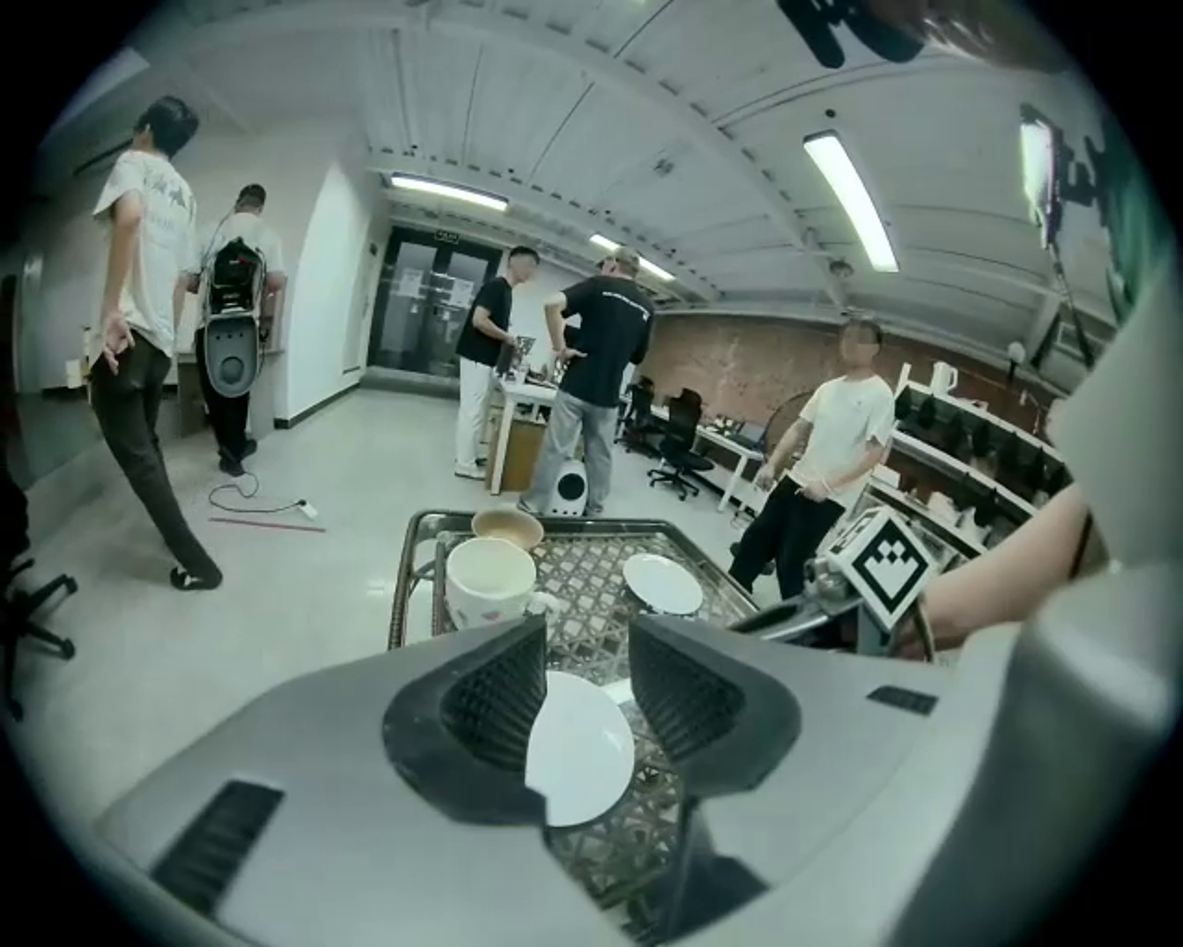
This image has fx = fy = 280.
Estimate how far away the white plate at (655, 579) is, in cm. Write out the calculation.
True size ≈ 15.5 cm
Edge pixels: (626, 566), (702, 604)
Size in the image = √((702 - 626)² + (604 - 566)²) = 85 px
Depth = focal length · true size / size in the image = 280 · 15.5 / 85 = 51.1 cm
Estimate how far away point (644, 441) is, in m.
4.896
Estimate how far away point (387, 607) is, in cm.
92.9
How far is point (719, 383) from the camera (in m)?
3.840
